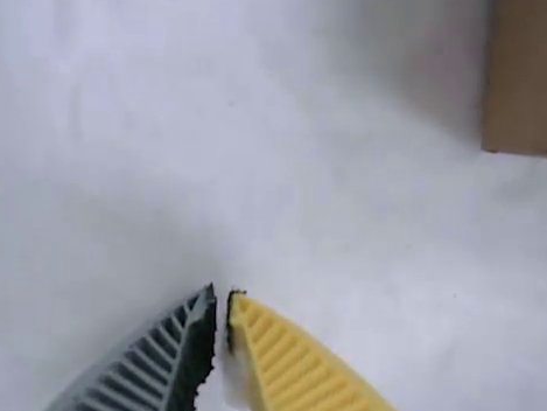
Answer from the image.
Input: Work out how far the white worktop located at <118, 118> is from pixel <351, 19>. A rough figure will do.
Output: approximately 6 cm
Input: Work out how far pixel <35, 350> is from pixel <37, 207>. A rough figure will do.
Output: approximately 4 cm
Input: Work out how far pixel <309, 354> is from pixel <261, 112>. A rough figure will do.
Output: approximately 5 cm
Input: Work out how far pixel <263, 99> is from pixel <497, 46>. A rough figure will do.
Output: approximately 5 cm
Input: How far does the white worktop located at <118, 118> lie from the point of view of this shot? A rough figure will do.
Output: approximately 12 cm
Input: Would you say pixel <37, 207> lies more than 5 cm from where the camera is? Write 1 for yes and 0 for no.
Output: 1
